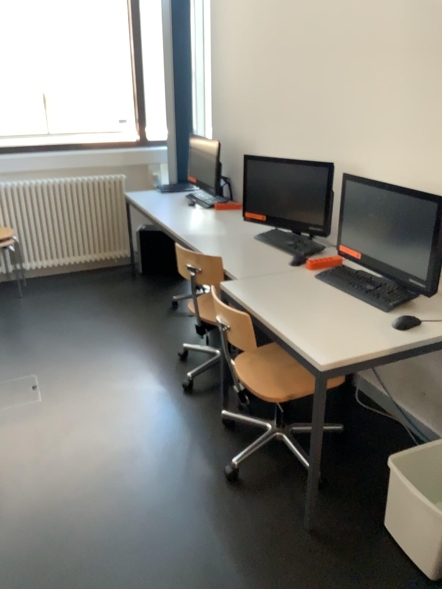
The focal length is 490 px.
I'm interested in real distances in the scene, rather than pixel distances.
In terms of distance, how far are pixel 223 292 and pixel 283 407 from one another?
0.74 metres

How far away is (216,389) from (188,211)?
141cm

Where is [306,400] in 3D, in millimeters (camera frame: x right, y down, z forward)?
(432, 563, 2475)

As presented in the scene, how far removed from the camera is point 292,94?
2896mm

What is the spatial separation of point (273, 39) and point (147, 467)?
2.51 m

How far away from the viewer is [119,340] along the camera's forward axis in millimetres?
3260

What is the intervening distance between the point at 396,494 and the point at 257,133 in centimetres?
244

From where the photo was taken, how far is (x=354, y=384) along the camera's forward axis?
9.10ft

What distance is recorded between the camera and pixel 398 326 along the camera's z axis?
184 centimetres

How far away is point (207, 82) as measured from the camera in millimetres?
4277

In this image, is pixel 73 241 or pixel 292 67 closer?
pixel 292 67

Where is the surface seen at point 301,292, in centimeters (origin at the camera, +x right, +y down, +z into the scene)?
(36, 2, 216)

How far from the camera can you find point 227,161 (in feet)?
12.6

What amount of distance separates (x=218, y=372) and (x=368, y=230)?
113cm

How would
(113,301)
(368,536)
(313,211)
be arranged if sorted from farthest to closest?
(113,301) → (313,211) → (368,536)

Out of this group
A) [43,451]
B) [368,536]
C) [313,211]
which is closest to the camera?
[368,536]

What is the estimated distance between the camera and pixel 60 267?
4.36 meters

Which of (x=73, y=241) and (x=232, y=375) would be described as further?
(x=73, y=241)

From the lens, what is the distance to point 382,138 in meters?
2.29

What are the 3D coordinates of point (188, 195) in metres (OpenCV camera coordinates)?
(-0.26, -0.76, 4.07)

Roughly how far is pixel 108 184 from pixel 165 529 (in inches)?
125

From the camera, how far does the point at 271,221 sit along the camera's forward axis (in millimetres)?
2893

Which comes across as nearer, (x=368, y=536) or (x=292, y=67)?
(x=368, y=536)
